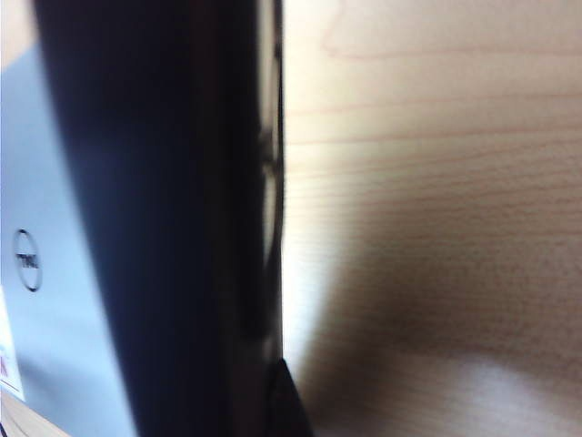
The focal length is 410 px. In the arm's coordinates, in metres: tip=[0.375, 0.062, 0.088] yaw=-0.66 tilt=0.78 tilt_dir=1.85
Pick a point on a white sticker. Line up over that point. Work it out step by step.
White sticker: at (11, 382)
Where the gripper would land: (364, 319)
Gap right in the picture: about -0.314 m
Gap up in the picture: about -0.131 m
Picture right, in the arm's axes = (cos(yaw), sin(yaw)) = (cos(-0.66), sin(-0.66)) = (0.790, -0.613)
Picture up, in the arm's axes = (-sin(yaw), cos(yaw)) = (0.613, 0.790)
Move = gap right * picture right + gap up * picture up = -0.314 * (0.790, -0.613) + (-0.131) * (0.613, 0.790) = (-0.328, 0.089) m
Goal = tip + move = (0.375, 0.062) + (-0.328, 0.089) = (0.047, 0.151) m
Length of the move = sqrt((-0.328)^2 + 0.089^2) = 0.340 m
Lined up before the move (within 0.02 m)? 0.340 >= 0.02, so no
